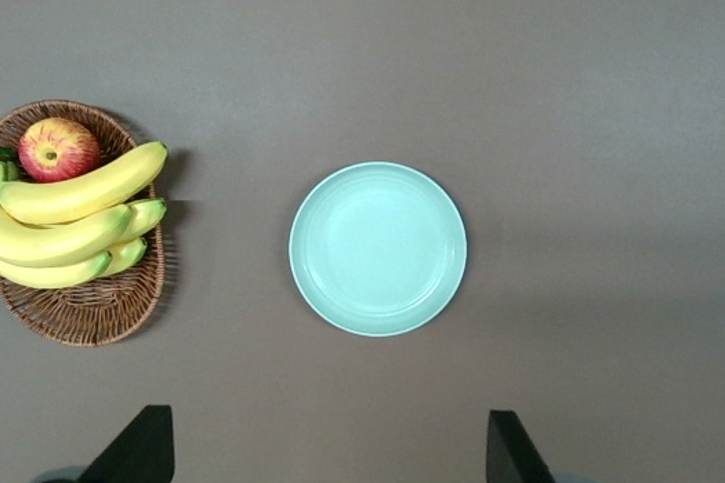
With pixel columns counted from the left edge, is the centre column minus the brown wicker basket at (98, 312)'s column negative or positive? Positive.
Which way should the brown wicker basket at (98, 312) slide to get closer to the centre of the photo, left or right? Right.
